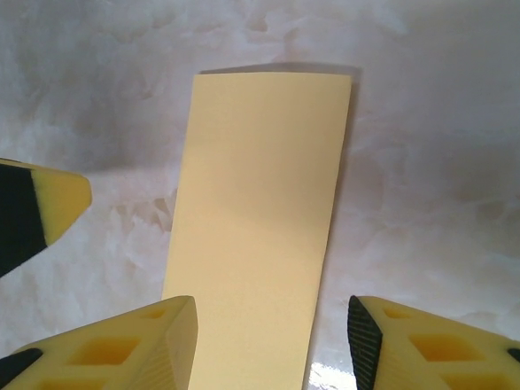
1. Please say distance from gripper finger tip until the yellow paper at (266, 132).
102 mm.
